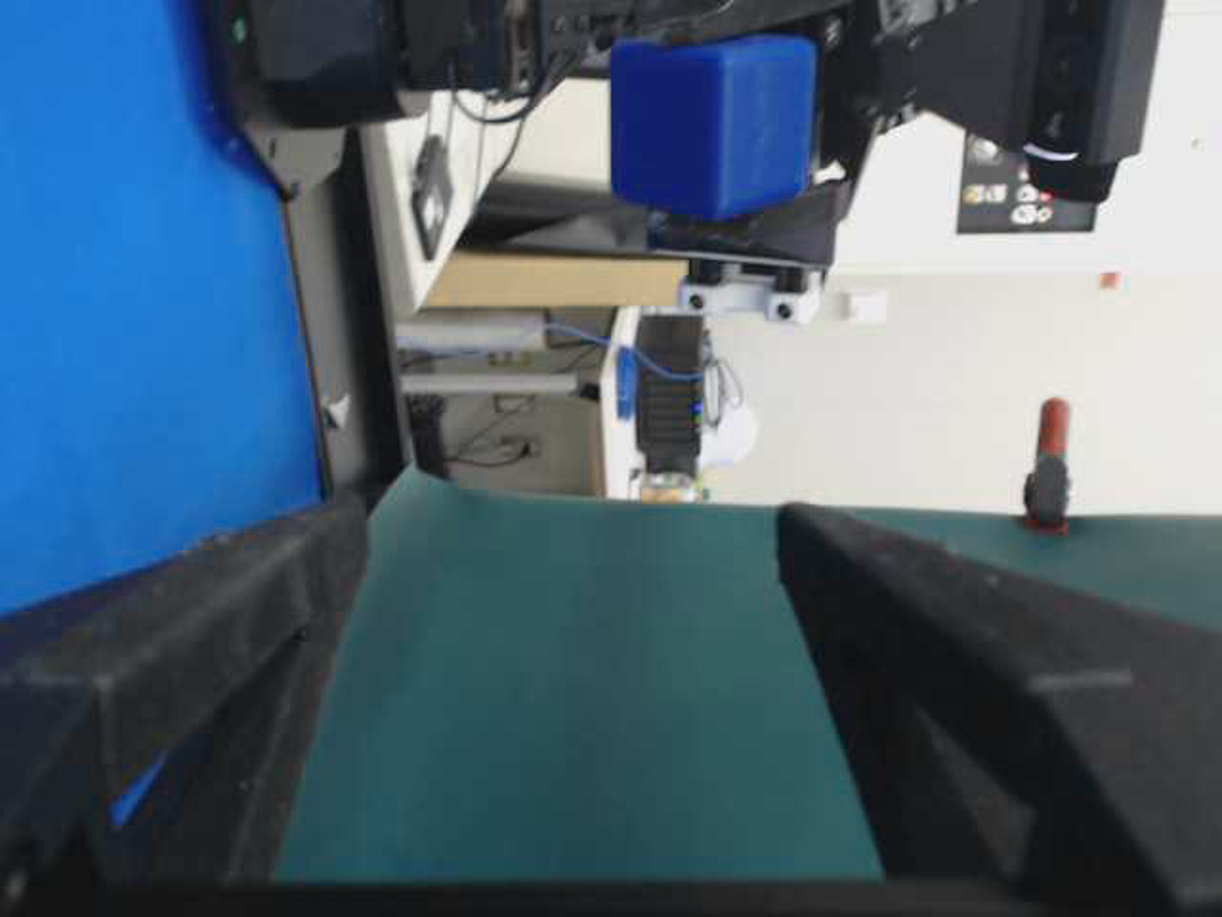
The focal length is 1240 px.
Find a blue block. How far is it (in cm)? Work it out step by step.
Pixel: (711, 119)
Endpoints: (613, 127), (814, 127)
Size in the image = 814 - 613 = 201 px
Actual size ≈ 5.1 cm
Distance from the camera = focal length × actual size / size in the image = 1240 × 5.1 / 201 = 31.5 cm
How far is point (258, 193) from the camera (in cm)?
73.0
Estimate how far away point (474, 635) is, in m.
0.818
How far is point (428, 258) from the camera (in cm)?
122.4
